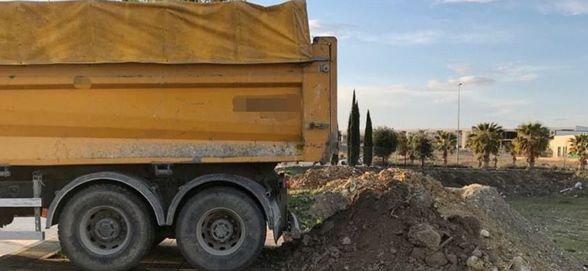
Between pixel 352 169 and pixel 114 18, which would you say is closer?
pixel 114 18

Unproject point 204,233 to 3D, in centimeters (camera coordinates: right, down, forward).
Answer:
(-109, 119, 596)

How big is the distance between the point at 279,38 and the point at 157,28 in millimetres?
1389

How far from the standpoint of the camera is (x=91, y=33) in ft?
18.2

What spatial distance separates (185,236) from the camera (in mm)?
5848

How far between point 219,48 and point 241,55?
0.26m

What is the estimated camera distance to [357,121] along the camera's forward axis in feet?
126

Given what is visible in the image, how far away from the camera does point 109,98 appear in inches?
225

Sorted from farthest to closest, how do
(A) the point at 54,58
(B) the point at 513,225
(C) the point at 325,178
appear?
(C) the point at 325,178 → (B) the point at 513,225 → (A) the point at 54,58

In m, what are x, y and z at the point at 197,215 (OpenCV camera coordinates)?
(-1.15, 0.96, 5.83)

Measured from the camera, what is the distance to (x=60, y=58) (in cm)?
553

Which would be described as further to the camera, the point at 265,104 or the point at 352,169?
the point at 352,169

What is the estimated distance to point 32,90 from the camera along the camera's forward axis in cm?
567

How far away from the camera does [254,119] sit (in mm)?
5766

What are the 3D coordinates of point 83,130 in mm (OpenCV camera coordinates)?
(-2448, -61, 5724)

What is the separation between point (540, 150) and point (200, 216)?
3976cm

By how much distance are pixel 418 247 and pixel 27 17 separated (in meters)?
5.30

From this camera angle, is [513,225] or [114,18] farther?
[513,225]

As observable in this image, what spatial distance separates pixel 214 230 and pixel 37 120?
7.95ft

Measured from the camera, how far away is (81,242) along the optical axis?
19.3 ft

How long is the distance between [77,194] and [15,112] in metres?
1.18

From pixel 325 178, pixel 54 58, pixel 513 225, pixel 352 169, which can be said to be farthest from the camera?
pixel 352 169

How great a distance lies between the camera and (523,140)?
3930cm
